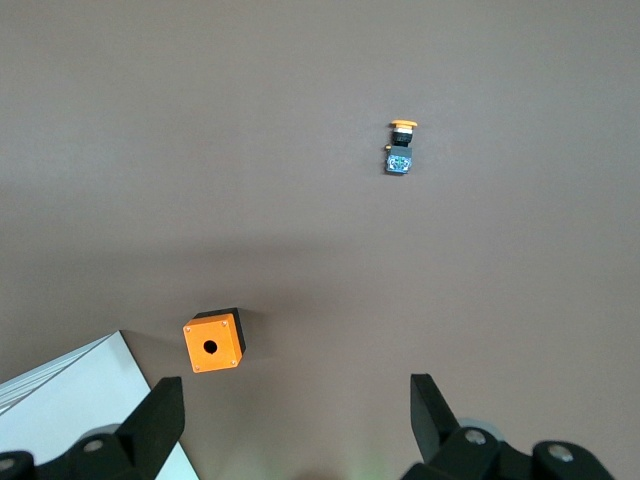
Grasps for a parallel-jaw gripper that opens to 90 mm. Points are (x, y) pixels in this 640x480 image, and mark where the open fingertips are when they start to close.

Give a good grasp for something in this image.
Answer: [[382, 145], [416, 149]]

